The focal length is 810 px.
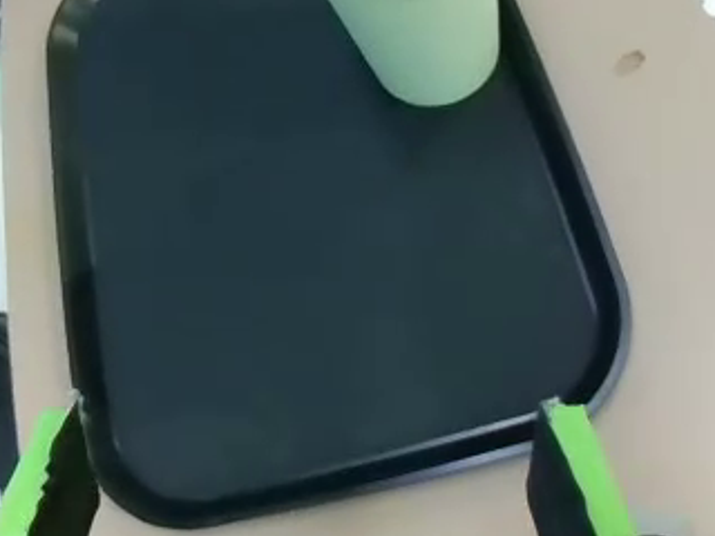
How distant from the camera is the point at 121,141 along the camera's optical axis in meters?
0.433

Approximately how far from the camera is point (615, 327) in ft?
1.102

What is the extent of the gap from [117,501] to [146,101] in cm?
21.8

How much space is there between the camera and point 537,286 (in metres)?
0.357

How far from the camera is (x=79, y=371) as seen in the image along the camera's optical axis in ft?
1.270

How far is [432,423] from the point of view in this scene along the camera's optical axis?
353mm

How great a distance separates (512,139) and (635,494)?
17.3 cm

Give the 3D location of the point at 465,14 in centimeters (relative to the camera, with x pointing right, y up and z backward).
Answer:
(4.5, 10.2, -31.8)

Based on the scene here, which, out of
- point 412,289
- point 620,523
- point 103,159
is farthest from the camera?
point 103,159

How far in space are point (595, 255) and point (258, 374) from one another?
164 mm

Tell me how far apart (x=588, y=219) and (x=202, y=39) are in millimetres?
236

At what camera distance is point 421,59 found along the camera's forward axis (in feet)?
1.126

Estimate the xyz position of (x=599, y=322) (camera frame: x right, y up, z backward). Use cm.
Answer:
(10.6, -2.5, -34.5)

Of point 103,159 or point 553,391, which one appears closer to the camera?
point 553,391

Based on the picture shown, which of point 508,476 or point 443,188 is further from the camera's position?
point 443,188

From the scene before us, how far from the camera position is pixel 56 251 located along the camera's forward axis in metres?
0.421

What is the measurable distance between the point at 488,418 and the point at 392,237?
9.6cm

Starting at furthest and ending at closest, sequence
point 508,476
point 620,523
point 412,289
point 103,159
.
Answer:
point 103,159 > point 412,289 > point 508,476 > point 620,523

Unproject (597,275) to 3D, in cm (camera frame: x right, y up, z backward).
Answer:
(10.6, -0.4, -34.7)

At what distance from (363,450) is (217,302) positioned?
0.102 m

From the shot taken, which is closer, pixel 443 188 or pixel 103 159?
pixel 443 188

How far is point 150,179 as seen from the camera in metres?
0.421

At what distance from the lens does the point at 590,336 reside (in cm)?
34.5
